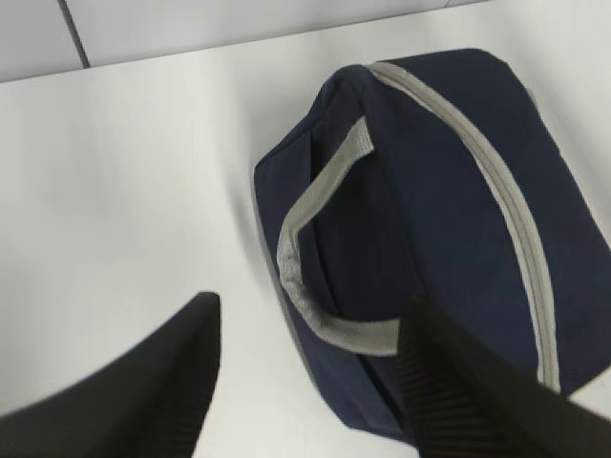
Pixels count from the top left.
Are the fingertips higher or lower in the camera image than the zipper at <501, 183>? Lower.
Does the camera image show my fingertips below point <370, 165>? Yes.
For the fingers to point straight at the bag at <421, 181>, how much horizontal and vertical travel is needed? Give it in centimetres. 5.6cm to the right, 0.2cm up.
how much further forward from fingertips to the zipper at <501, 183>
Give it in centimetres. 13.5cm.
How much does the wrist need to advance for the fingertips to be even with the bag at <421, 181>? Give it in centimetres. 13.0cm.
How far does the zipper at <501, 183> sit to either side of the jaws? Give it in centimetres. 9.9cm to the right.
